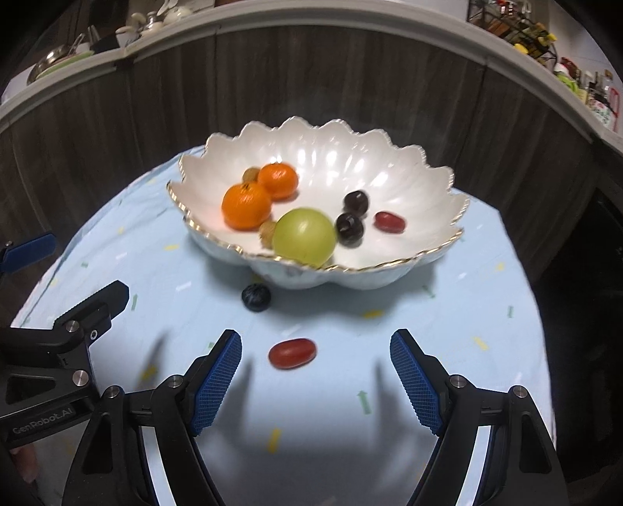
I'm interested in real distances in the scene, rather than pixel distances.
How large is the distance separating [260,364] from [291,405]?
34 millimetres

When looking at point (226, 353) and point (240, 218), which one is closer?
point (226, 353)

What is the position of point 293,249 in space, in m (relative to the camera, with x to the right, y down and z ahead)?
(-0.015, -0.013, 0.164)

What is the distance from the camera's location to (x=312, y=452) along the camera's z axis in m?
0.108

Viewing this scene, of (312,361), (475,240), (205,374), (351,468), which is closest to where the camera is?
(205,374)

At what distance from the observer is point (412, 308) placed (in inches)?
7.17

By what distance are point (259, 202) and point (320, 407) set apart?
0.170 metres

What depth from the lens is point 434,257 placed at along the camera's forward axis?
15.7cm

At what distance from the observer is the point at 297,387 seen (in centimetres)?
13.6

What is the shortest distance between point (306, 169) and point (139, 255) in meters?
0.230

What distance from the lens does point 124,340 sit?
0.443 feet

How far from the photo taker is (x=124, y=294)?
101 mm

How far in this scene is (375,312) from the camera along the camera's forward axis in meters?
0.178

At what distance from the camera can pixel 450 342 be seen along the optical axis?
0.160 m

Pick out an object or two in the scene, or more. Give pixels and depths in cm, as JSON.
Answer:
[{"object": "scalloped bowl", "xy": [436, 183], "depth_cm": 22.9}]

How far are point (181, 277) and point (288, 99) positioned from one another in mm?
458

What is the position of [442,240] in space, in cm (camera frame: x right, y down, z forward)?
(9.0, -2.0, 15.3)

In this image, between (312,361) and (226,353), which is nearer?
(226,353)
